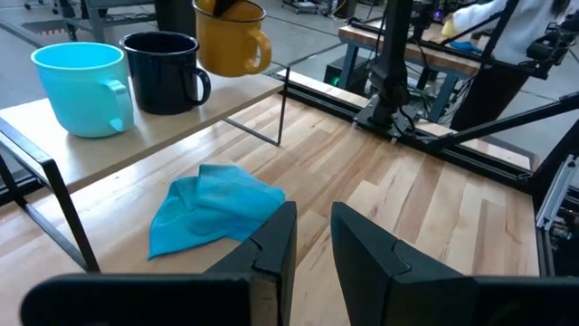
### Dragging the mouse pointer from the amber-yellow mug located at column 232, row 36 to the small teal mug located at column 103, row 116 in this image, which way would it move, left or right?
left

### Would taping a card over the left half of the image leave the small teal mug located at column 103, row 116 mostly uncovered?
no

